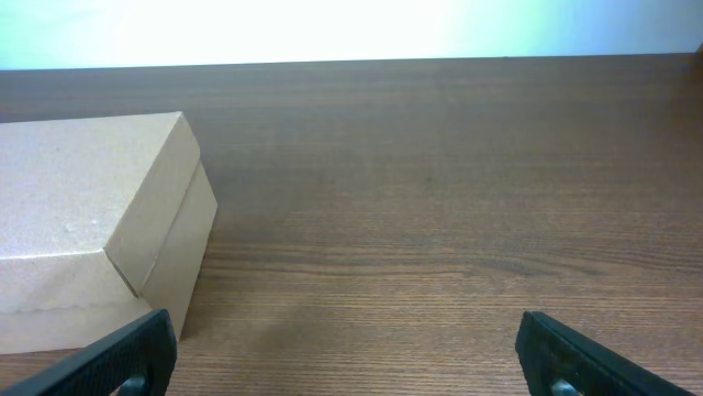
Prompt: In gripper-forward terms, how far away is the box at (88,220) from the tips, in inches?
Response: 3.5 in

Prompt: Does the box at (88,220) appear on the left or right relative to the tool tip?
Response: Left

